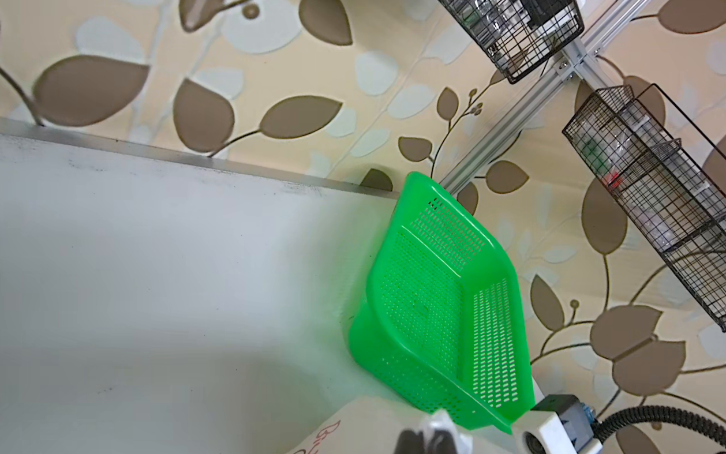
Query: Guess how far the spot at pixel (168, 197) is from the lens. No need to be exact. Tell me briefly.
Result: Close to 45 cm.
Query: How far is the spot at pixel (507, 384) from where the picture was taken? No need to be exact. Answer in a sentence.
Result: It's roughly 49 cm from the lens.
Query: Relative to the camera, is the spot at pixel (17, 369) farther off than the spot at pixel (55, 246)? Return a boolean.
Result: False
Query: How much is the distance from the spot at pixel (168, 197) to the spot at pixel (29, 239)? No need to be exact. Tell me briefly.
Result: 12 cm
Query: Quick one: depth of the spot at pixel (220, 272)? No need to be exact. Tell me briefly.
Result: 43 cm.
